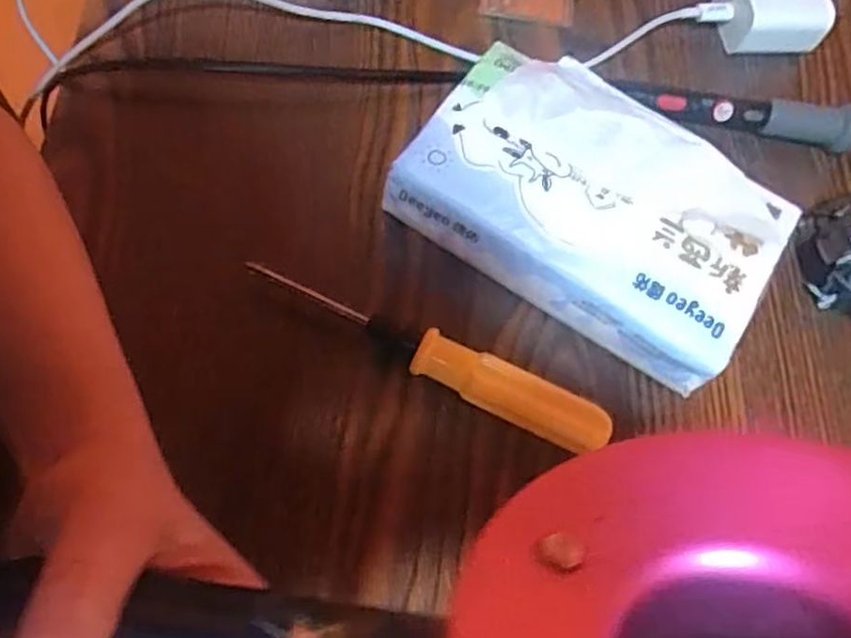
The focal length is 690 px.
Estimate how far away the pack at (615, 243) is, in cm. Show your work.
Edge pixels: (431, 114), (754, 314)
Physical span: about 16.1 cm
Apparent span = sqrt((754 - 431)^2 + (314 - 114)^2) = 380 px
Distance = focal length * physical span / apparent span = 690 * 16.1 / 380 = 29.2 cm
